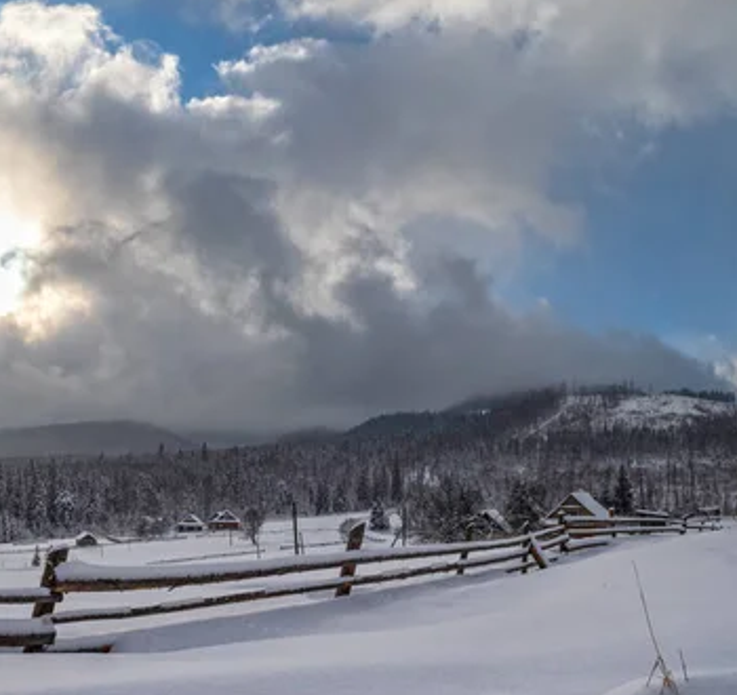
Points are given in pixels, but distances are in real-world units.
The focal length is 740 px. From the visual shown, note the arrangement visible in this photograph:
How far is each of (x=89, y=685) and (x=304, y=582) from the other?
5.56 m

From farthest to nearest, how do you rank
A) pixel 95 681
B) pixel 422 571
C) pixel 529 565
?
1. pixel 529 565
2. pixel 422 571
3. pixel 95 681

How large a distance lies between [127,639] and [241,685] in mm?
2901

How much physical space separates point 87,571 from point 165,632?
4.17 feet

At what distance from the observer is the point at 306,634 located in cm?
976

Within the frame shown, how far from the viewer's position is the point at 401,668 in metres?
6.92

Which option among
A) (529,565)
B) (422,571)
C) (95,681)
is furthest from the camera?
(529,565)

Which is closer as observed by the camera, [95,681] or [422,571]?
[95,681]

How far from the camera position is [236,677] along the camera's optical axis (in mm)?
6354

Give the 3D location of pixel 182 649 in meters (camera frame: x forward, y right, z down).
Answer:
(8.50, -2.15, 3.48)

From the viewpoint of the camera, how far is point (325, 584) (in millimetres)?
11368

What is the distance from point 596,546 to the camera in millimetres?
25762

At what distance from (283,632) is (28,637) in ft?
11.6

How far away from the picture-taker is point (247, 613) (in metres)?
10.6

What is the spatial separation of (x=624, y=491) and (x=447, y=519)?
1681 cm

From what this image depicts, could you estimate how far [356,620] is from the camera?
10788 millimetres

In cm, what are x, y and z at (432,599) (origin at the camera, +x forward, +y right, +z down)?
(1277, 108, 430)

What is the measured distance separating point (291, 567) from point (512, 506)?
192 feet

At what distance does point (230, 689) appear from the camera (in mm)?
6084

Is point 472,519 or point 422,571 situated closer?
point 422,571

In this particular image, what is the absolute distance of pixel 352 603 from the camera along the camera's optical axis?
11678mm

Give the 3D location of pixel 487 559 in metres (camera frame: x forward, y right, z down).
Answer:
(16.83, 2.64, 4.75)
